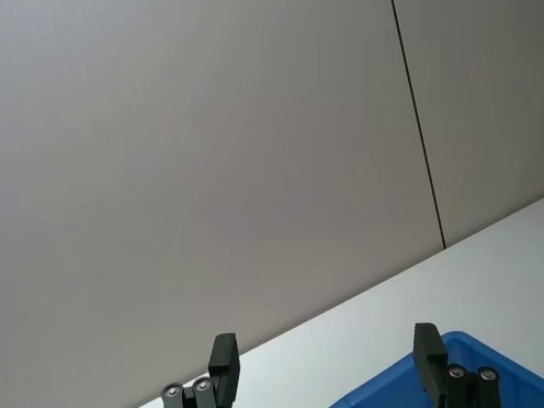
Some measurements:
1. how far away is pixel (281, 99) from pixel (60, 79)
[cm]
24.5
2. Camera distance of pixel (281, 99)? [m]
0.542
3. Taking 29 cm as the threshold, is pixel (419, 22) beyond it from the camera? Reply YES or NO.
YES.
